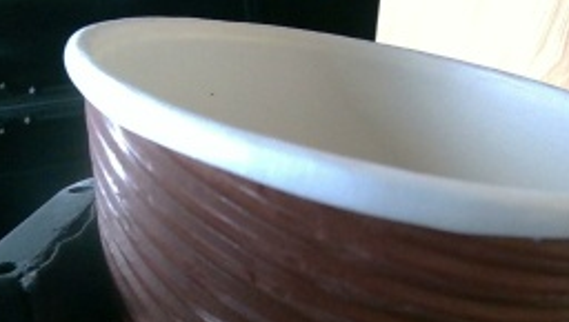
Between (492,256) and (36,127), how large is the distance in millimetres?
2055

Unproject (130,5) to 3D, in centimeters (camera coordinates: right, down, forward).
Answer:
(-43.7, -44.1, 138.2)

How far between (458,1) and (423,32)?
87 mm

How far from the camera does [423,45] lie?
1.439 ft

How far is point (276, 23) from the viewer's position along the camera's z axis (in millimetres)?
1436

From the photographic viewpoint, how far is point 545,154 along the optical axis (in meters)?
0.090

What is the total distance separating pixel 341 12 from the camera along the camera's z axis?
1446 millimetres

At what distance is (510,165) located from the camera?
0.315 feet

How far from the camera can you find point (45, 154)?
5.987 ft

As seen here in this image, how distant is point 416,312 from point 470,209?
0.038 ft

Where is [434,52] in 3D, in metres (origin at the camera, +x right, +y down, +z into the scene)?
(0.128, -0.092, 0.410)

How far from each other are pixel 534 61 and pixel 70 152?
71.18 inches

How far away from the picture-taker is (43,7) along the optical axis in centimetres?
154.0

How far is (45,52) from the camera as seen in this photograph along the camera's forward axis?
1612 mm

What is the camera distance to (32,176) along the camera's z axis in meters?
1.856

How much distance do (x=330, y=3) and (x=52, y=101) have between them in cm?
103.9

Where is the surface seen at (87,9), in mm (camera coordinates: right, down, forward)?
(-602, -463, 1493)
